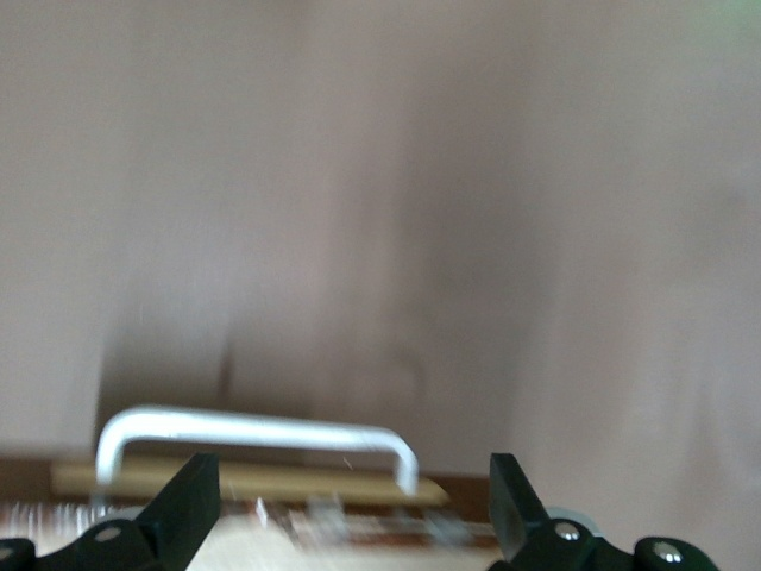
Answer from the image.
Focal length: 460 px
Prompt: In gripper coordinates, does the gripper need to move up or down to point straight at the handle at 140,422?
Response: Down

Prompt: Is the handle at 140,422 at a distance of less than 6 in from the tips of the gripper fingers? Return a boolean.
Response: False

